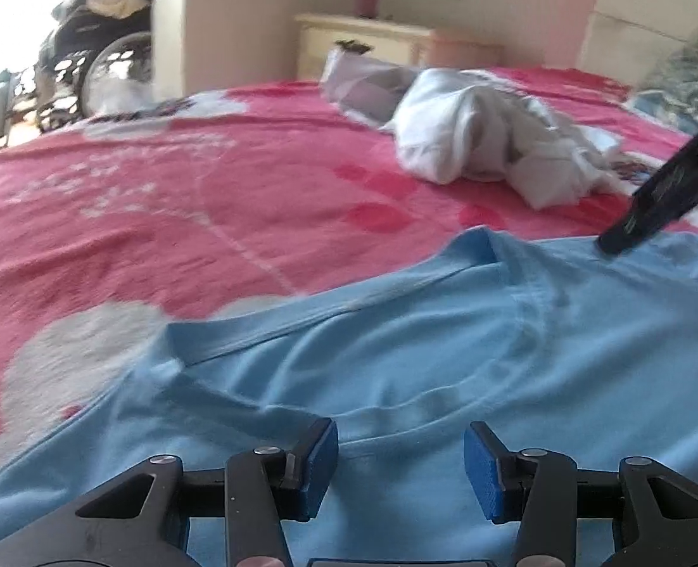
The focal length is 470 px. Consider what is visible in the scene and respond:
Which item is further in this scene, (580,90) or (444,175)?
(580,90)

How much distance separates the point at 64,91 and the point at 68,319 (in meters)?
1.810

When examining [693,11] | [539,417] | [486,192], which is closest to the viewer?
[539,417]

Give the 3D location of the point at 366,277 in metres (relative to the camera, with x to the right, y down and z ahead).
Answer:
(0.010, -0.003, 0.268)

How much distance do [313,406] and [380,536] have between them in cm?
6.1

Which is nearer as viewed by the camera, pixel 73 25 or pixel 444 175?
pixel 444 175

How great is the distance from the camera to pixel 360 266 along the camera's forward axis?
10.95 inches

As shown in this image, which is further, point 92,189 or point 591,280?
point 92,189

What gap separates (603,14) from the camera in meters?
0.982

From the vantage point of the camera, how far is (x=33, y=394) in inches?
6.90

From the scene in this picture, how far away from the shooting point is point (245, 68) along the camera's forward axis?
1437 mm

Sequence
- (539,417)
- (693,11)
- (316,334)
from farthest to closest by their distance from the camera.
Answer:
(693,11) → (316,334) → (539,417)

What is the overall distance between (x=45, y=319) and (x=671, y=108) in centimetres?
107.3

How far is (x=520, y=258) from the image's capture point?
26.5 centimetres

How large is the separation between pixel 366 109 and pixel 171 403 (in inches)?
16.63

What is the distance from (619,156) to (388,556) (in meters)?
0.604

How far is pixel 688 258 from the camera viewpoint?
0.307 m

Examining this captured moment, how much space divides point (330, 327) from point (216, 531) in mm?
113

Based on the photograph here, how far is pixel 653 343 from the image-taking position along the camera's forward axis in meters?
0.220

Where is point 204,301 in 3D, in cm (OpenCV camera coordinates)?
(-7.4, 0.9, 23.6)

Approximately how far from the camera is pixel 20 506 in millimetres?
128

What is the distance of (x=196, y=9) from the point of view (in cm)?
125.1

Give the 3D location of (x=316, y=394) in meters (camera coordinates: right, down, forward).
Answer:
(-0.013, 0.044, 0.186)
